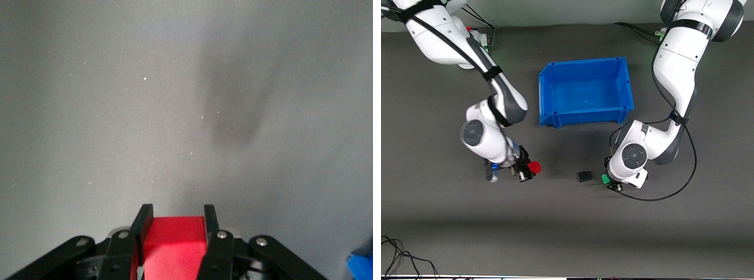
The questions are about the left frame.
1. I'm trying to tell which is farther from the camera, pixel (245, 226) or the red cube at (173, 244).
Pixel (245, 226).
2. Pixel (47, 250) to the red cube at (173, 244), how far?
29.0 cm.
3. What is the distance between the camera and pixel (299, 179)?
24.3 cm.
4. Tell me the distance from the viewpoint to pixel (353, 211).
24.8 cm.
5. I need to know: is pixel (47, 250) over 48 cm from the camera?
Nope.
